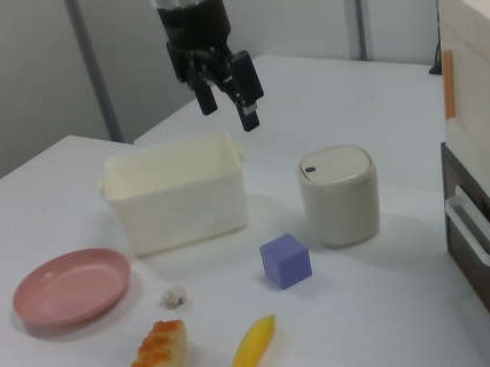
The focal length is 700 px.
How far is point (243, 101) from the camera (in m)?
0.829
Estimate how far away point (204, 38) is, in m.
0.805
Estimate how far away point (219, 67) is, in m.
0.829
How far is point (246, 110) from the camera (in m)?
0.852
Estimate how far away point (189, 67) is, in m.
0.862
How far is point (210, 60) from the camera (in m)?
0.833
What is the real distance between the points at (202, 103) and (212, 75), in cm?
9.1
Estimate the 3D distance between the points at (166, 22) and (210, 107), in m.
0.155
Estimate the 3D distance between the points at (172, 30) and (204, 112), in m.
0.147
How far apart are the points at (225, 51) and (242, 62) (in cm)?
3.3
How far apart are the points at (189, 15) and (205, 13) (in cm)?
1.9
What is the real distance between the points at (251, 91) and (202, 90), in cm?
11.3
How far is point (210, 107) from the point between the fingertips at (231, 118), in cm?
4.4
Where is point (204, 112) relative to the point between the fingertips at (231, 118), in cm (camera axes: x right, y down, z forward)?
-3.8, -1.1, 2.1
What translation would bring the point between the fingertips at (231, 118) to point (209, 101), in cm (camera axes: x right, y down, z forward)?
-3.2, -2.6, 2.0
